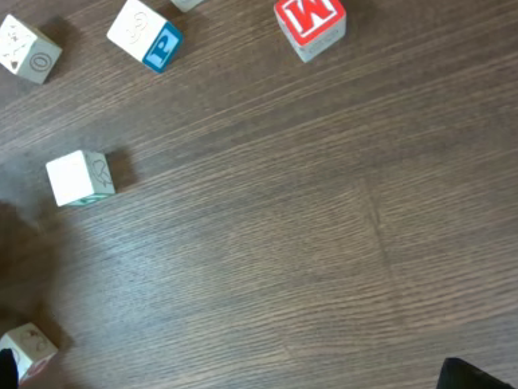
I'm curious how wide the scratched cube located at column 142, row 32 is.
4.1 centimetres.
